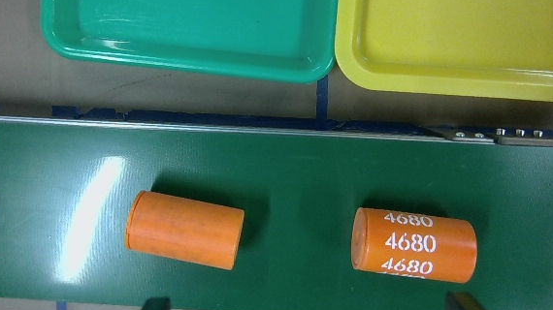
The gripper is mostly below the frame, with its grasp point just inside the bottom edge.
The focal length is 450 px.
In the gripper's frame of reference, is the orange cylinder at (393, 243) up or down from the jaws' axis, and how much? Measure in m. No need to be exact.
0.03 m down
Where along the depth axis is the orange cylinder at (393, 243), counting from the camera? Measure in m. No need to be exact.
about 0.32 m
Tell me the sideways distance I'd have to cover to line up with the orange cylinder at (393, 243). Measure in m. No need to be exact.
0.07 m right
